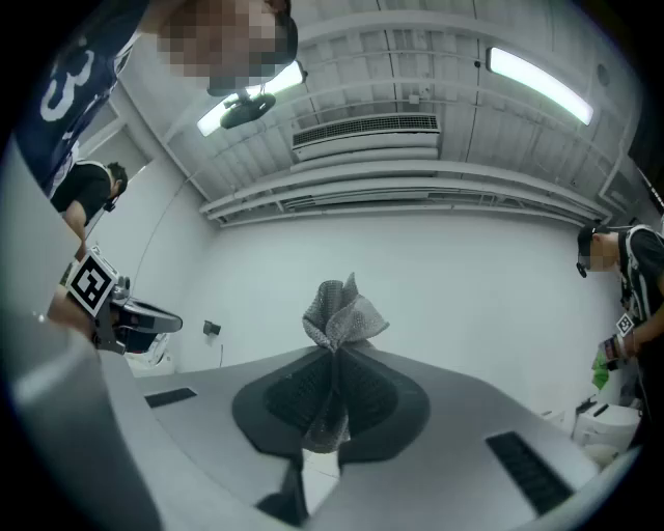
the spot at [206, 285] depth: 203 centimetres.
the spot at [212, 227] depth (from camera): 274 centimetres.
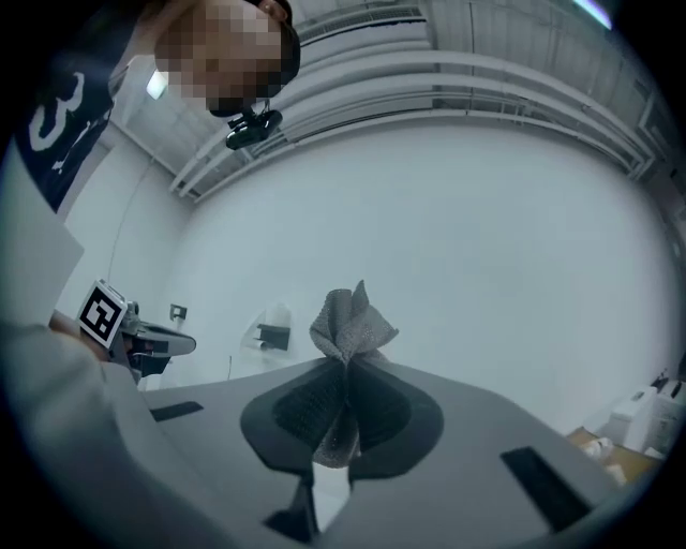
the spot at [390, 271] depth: 61 centimetres.
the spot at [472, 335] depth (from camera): 43 centimetres.
